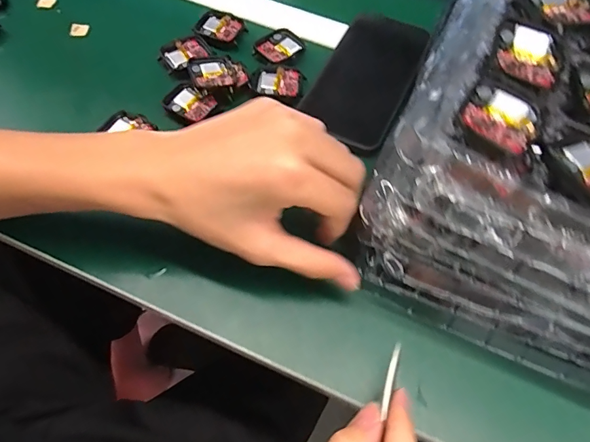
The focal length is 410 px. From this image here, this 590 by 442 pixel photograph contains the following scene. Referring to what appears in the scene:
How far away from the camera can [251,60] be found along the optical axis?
0.400 m

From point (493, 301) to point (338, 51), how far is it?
0.268 meters

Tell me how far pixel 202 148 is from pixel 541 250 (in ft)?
0.599

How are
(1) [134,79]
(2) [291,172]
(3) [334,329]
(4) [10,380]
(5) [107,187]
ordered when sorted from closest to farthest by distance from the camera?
(2) [291,172] < (5) [107,187] < (3) [334,329] < (4) [10,380] < (1) [134,79]

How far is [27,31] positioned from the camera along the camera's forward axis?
0.424m

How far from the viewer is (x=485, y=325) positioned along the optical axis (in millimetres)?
267

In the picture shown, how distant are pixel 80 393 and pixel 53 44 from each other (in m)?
0.357

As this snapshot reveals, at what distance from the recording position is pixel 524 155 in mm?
188

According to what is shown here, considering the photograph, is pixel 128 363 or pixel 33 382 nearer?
pixel 33 382

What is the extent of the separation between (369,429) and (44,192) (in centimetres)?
22.9

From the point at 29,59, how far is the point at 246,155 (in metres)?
0.334

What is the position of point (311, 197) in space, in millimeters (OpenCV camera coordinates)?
(9, -13, 227)

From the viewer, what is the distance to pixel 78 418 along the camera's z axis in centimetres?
39.0

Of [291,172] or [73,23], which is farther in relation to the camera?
[73,23]

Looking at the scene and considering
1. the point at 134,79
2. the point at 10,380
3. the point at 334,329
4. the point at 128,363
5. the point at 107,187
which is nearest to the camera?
the point at 107,187

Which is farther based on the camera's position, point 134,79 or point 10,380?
point 134,79

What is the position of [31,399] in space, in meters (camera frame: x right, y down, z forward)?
(-0.264, 0.179, 0.400)

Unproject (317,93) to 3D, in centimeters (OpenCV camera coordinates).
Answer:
(2.0, -11.1, 37.2)

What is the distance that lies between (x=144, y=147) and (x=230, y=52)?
0.640ft

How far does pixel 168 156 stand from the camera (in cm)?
24.2

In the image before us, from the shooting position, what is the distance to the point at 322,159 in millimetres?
237

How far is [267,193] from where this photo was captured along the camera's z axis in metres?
0.223

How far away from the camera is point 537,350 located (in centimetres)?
26.5
